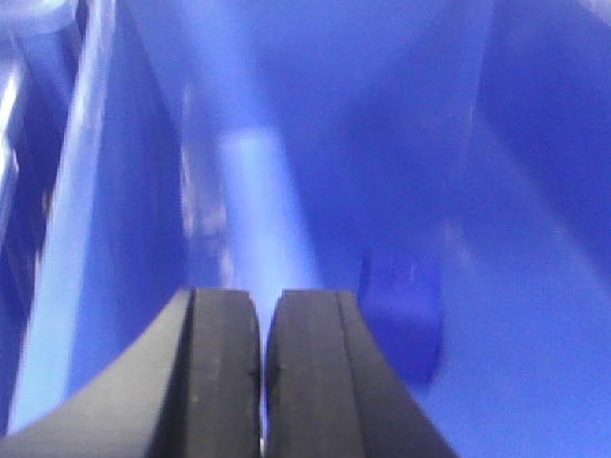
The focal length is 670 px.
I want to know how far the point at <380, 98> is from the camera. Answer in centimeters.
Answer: approx. 62cm
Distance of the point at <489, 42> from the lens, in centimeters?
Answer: approx. 59cm
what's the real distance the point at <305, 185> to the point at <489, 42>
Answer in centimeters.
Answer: approx. 20cm
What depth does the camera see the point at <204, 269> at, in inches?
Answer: approx. 20in
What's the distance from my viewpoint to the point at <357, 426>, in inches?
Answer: approx. 3in
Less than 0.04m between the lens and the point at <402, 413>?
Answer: nope
